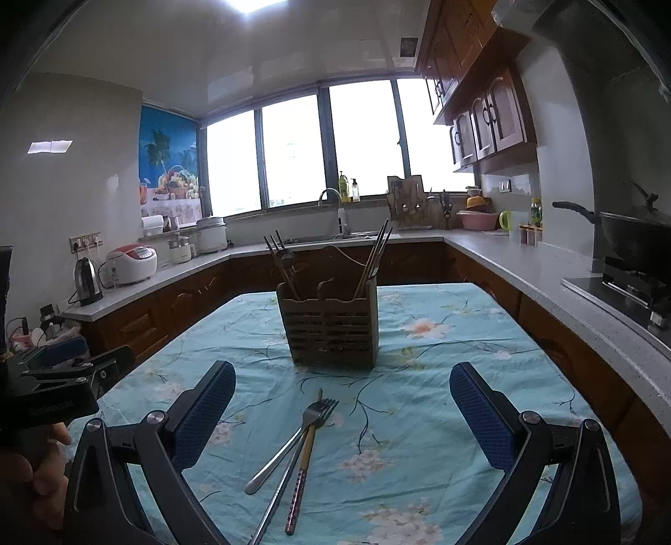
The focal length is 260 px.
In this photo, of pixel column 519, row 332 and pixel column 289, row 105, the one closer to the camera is pixel column 519, row 332.
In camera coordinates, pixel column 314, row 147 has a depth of 188 centimetres.
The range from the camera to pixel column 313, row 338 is 38 centimetres.
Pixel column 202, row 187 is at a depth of 203 centimetres.
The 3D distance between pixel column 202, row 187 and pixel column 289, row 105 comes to 109 centimetres.
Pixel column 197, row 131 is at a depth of 186 centimetres.
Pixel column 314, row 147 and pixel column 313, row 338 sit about 194 centimetres from each other.
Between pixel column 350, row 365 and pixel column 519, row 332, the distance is 31 centimetres.
